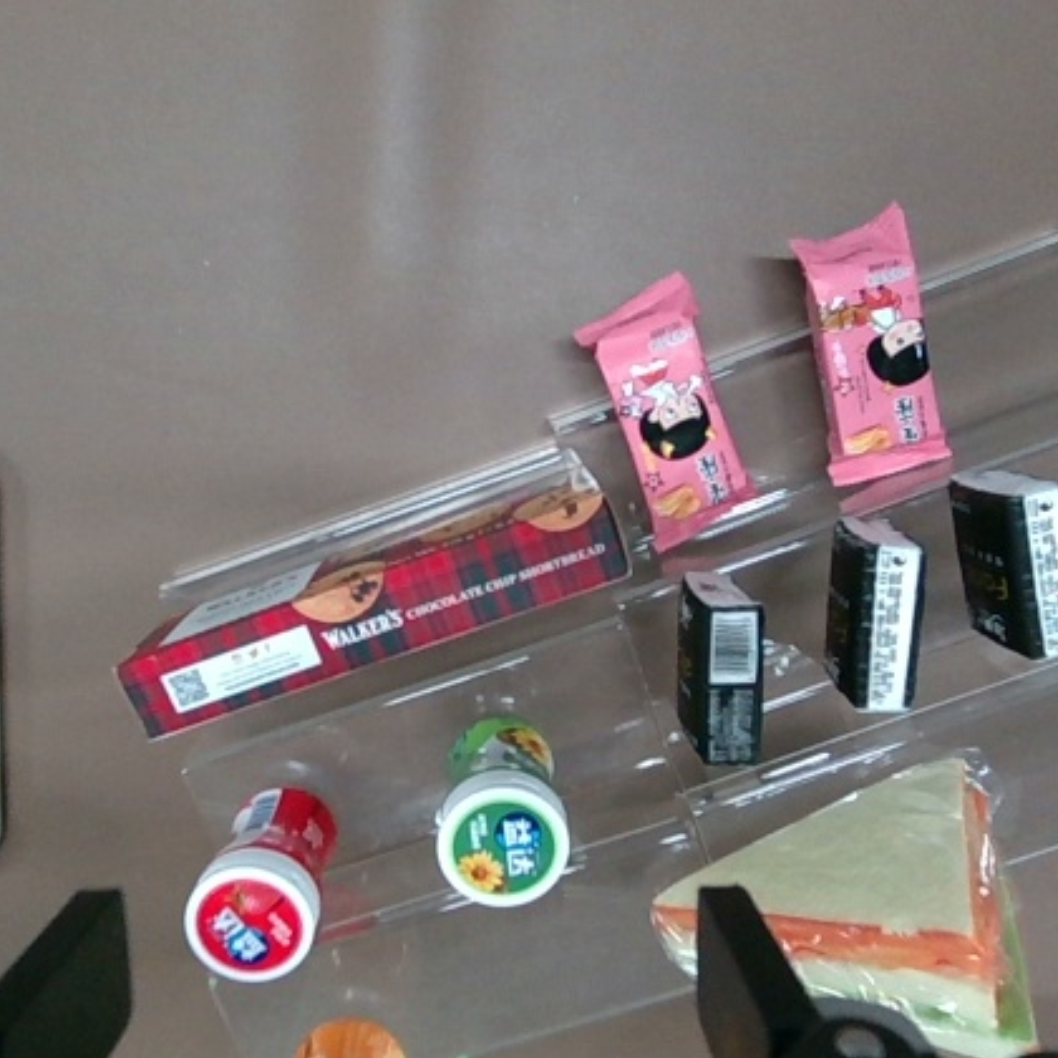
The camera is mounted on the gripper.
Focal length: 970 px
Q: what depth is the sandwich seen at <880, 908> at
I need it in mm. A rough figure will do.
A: 349 millimetres
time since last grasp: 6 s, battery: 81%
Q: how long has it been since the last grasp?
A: it's been 6 seconds since the last grasp.
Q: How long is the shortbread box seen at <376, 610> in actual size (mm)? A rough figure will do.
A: 238 millimetres
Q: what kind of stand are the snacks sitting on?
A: they're on a clear plastic stand with several tiers.
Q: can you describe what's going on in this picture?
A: a clear tiered display rack holds a tartan box of chocolate chip shortbread, two pink snack packets, three small black boxes and a red and a green tub with white lids. a wrapped sandwich sits near the bottom right, and dark gripper fingers show at the bottom edge.
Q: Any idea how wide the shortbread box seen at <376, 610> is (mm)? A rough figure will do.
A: 47 millimetres
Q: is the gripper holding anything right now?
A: it doesn't look like it's holding anything, the fingers are open.
